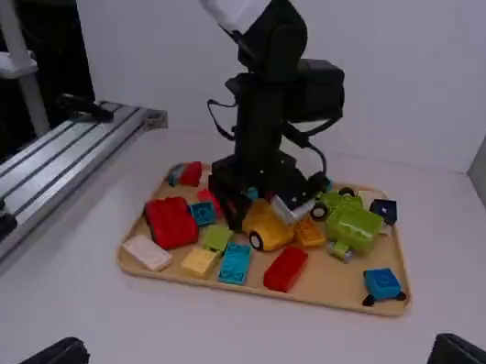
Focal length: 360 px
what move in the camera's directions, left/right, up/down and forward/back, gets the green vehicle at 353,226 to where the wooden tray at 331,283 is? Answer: left: 1.5 in / down: 2.9 in / back: 1.3 in
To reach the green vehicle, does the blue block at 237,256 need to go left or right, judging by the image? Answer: right
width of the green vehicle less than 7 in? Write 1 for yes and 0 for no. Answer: 1
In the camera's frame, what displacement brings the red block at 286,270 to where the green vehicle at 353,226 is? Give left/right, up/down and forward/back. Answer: right: 3.8 in / up: 2.1 in / forward: 2.0 in
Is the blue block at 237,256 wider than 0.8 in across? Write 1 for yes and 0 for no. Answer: 1
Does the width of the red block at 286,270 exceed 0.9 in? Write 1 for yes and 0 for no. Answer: 1
